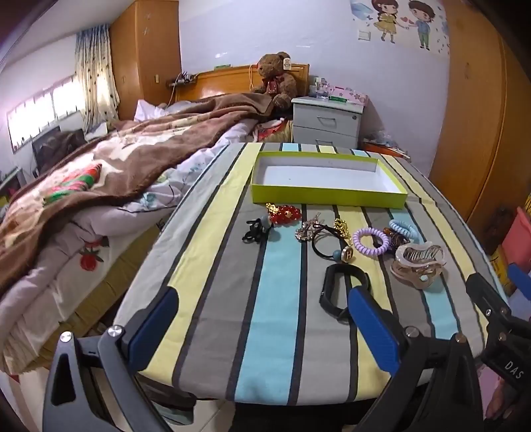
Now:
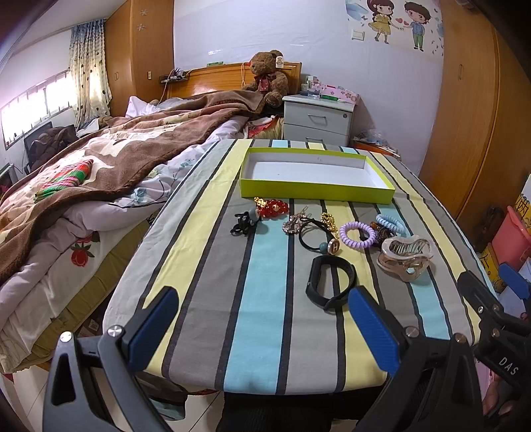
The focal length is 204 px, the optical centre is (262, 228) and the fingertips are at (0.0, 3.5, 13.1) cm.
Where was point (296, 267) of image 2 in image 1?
[309, 276]
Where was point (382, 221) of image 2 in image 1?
[396, 227]
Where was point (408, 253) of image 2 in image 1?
[422, 260]
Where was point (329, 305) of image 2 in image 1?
[343, 315]
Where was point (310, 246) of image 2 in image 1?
[323, 254]
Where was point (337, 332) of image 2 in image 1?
[350, 342]
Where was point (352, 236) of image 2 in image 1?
[366, 243]
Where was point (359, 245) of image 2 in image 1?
[372, 252]
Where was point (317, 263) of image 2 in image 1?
[331, 272]
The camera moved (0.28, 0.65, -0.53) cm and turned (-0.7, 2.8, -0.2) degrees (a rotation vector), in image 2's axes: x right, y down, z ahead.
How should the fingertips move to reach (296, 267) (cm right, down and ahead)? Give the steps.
Match in image 1: (309, 276)
Lens distortion: small
Without the rotation = (309, 276) rotated by (0.7, -2.8, 0.2) degrees = (298, 273)
Parallax in y = 273 - 267 = 6 px, too small to triangulate
Estimated depth: about 23.2 cm
Right of the camera = (x - centre x) * depth / focal length = (296 - 262) * 23.2 / 204 = 3.9 cm
Down from the camera = (y - centre y) * depth / focal length = (267 - 228) * 23.2 / 204 = 4.4 cm
From the fingertips = (right, down, depth) - fingertips = (3.9, 4.4, 23.2) - (0.0, 3.5, 13.1) = (3.9, 0.9, 10.1) cm
Between the fingers? no
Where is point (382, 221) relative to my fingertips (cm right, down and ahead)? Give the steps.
Match in image 1: (396, 227)
Lens distortion: too large to triangulate
Estimated depth: about 26.9 cm
Right of the camera: about 18.1 cm
Down from the camera: about -1.0 cm
From the fingertips = (right, down, depth) - fingertips = (18.1, -1.0, 26.9) - (0.0, 3.5, 13.1) = (18.1, -4.5, 13.8) cm
Between the fingers? no
